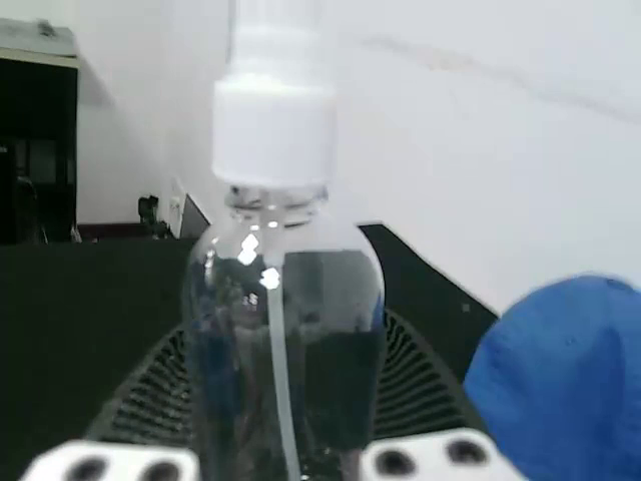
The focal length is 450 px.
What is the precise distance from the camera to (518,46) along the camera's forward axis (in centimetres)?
43.0

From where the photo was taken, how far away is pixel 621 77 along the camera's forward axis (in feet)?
1.200

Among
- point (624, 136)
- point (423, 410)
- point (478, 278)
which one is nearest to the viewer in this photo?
point (423, 410)

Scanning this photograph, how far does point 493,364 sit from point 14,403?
0.289 m

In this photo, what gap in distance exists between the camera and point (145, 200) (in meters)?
1.459

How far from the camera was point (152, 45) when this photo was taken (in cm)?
118.4

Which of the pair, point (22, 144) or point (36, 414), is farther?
point (22, 144)

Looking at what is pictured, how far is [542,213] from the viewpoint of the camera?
17.25 inches

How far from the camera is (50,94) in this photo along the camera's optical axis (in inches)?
53.31

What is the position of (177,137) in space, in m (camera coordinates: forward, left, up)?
(1.155, 0.347, 0.246)

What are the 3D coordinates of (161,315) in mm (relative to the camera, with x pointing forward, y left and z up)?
(333, 112, -59)

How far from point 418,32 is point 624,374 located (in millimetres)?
408

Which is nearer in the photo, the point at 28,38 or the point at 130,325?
the point at 130,325

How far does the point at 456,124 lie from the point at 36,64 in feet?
4.262

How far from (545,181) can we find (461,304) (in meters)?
0.143

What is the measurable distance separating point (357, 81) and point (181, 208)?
727 millimetres

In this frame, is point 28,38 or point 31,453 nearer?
point 31,453

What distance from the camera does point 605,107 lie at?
37.9cm

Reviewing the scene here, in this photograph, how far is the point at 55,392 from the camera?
26.2 centimetres

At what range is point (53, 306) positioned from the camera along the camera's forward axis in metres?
0.318

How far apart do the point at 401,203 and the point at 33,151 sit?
4.370ft

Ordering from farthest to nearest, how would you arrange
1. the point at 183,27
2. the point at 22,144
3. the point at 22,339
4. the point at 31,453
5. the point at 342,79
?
1. the point at 22,144
2. the point at 183,27
3. the point at 342,79
4. the point at 22,339
5. the point at 31,453

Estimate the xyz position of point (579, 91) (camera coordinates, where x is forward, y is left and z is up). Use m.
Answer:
(0.393, -0.228, 0.123)
